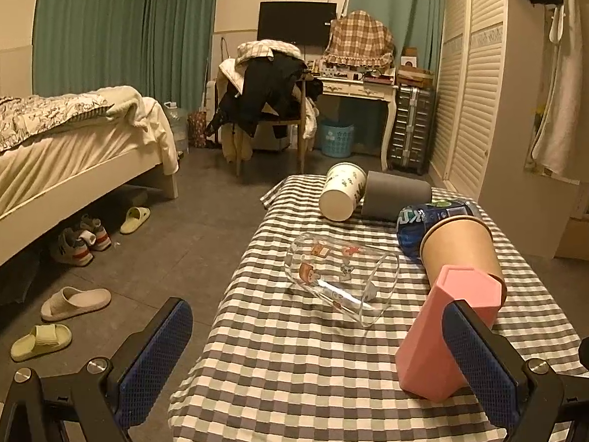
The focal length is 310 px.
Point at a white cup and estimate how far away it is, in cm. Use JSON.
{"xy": [345, 182], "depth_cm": 44.7}
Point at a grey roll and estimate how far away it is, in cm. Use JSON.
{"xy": [389, 193], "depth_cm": 43.7}
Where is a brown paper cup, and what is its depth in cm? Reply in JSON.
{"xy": [461, 241], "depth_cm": 27.8}
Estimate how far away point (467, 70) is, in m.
1.686
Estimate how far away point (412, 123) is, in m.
2.267
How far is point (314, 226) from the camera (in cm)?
43.3
